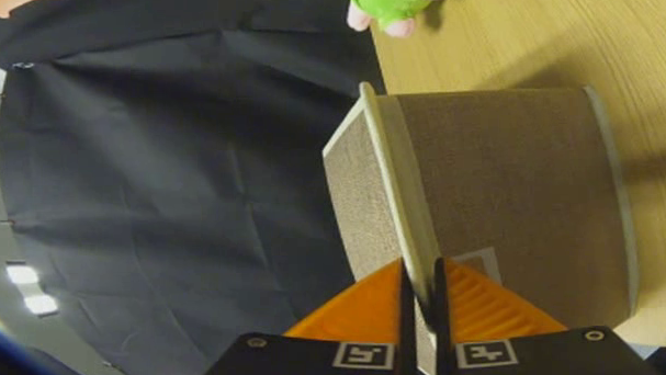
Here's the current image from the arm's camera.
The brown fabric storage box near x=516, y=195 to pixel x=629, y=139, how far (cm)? It's about 12.5 cm.
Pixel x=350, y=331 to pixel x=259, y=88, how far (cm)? It's about 105.5 cm.
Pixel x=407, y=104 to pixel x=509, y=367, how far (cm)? It's about 12.4 cm.
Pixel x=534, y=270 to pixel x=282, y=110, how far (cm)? It's about 100.8 cm.
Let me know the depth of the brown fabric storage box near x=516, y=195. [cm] 16.3 cm from the camera.
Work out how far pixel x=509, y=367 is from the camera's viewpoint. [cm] It's about 6.7 cm away.
